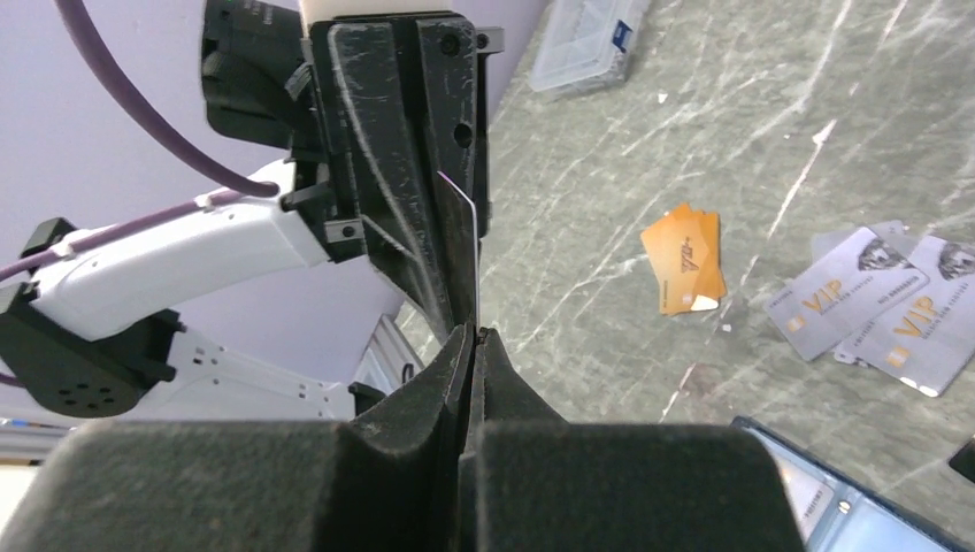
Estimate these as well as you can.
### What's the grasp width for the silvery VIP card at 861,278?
About 0.051 metres across.

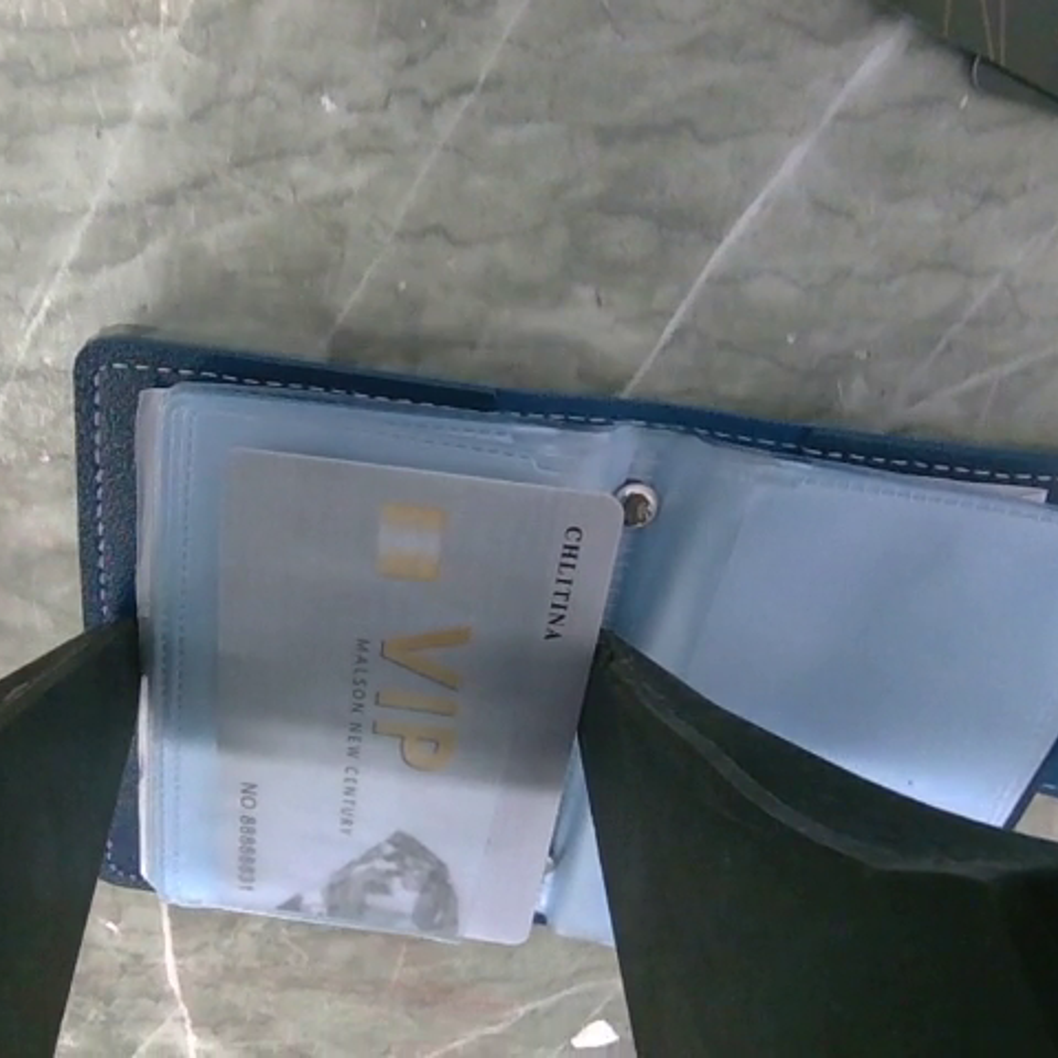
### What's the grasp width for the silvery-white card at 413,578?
About 0.052 metres across.

